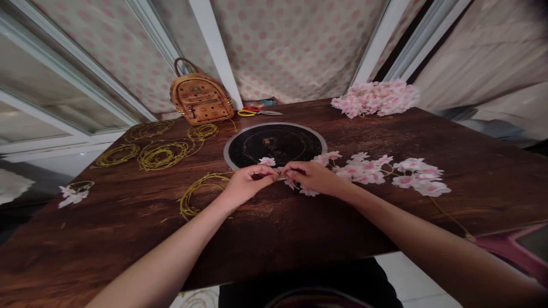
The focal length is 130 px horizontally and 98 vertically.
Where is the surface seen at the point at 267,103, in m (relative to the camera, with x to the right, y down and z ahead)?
(-0.002, -0.351, 0.719)

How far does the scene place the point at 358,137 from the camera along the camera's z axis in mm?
416

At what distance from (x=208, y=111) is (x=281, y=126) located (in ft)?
0.931

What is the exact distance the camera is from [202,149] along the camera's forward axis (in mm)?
440

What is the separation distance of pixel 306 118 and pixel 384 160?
32.7 cm

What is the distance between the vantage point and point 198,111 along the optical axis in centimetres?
49.4

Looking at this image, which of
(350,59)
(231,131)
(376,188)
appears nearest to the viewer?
(376,188)

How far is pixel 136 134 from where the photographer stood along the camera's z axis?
55.1 centimetres

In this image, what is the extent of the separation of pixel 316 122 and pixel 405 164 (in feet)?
0.993

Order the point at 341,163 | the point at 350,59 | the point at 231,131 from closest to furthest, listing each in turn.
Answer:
the point at 341,163 < the point at 231,131 < the point at 350,59

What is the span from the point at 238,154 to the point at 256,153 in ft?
0.180

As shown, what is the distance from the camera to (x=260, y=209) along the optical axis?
0.905ft

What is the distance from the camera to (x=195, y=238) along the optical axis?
0.200 m

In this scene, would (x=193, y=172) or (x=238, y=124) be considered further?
(x=238, y=124)

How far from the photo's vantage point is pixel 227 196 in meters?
0.230

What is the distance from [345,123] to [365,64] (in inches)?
15.92

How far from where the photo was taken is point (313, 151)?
388 mm

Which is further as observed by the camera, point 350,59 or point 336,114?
point 350,59

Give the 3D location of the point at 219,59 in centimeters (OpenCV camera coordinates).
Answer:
(-16.6, -42.5, 45.9)

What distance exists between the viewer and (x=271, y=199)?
0.290 metres

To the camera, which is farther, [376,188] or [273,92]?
[273,92]

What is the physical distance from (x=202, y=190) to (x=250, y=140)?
242 mm

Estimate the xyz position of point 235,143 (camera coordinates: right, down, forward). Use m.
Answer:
(-0.107, -0.041, 0.448)
